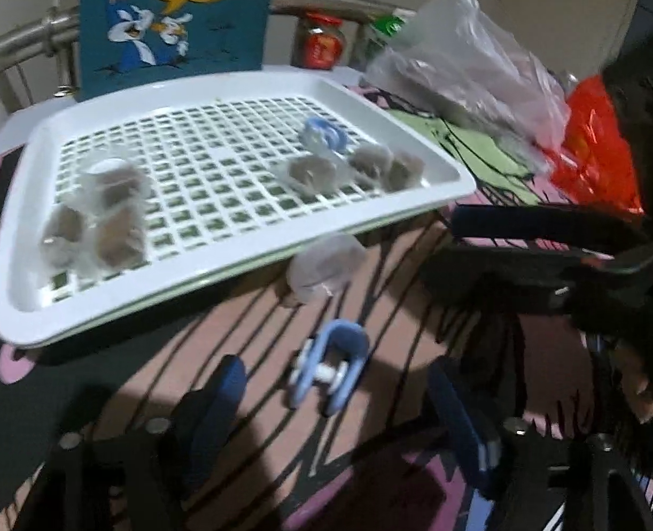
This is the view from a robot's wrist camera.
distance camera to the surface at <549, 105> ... 32.3 centimetres
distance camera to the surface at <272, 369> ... 14.2 centimetres
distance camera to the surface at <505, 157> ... 37.9 centimetres
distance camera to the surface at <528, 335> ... 18.1 centimetres
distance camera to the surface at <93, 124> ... 23.3 centimetres
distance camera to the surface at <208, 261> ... 12.6 centimetres
